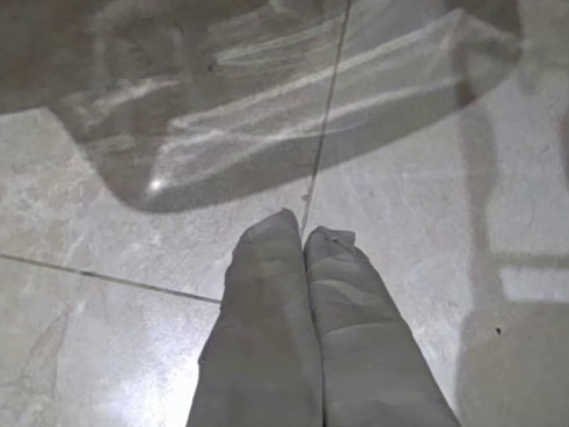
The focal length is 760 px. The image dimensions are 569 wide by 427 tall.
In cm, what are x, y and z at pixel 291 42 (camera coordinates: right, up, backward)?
(0.3, 15.7, -71.7)

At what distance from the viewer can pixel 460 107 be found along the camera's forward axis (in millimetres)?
718

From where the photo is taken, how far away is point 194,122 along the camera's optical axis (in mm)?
694

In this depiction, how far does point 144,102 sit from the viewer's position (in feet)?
2.28

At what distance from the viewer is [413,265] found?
68.3cm

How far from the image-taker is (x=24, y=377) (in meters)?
0.63

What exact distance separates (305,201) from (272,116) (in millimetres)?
84

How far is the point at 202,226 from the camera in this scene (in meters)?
0.68

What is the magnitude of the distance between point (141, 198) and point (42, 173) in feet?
0.31

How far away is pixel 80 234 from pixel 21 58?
6.87 inches

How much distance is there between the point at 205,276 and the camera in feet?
2.19

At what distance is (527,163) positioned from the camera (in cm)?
71.2

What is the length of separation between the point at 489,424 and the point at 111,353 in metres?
0.34

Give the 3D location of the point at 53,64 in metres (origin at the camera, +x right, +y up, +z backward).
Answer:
(-0.215, 0.136, -0.694)

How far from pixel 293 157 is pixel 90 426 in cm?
30.0

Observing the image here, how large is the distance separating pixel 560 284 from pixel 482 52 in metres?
0.23

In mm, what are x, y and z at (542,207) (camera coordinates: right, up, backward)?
(232, 4, -704)

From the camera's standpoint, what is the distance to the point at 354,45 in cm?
72.2
